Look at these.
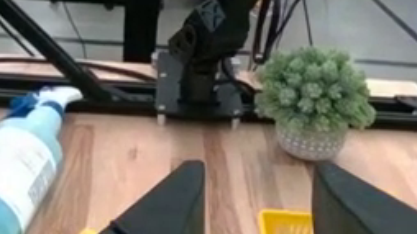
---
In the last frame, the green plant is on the right.
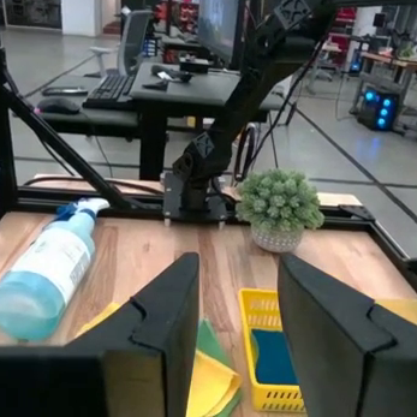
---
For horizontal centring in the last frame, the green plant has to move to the left.
